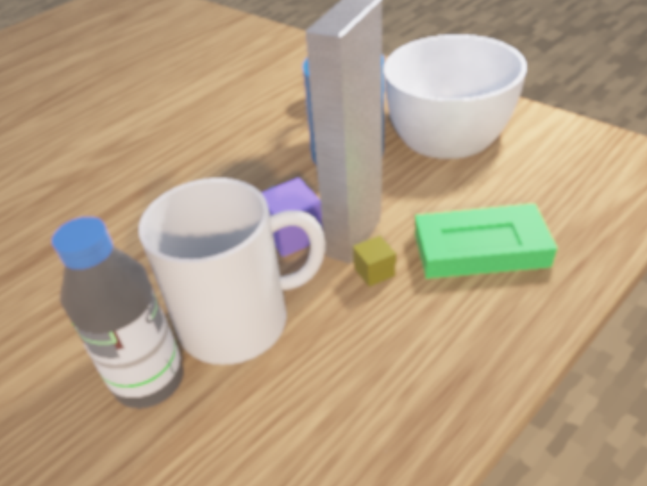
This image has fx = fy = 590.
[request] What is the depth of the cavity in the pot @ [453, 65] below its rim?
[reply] ~6 cm.
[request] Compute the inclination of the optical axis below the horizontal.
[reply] ~42°.
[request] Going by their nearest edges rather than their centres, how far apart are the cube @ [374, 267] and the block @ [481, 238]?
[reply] ~2 cm.
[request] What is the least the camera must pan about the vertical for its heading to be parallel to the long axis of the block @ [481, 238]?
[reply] ~90°.
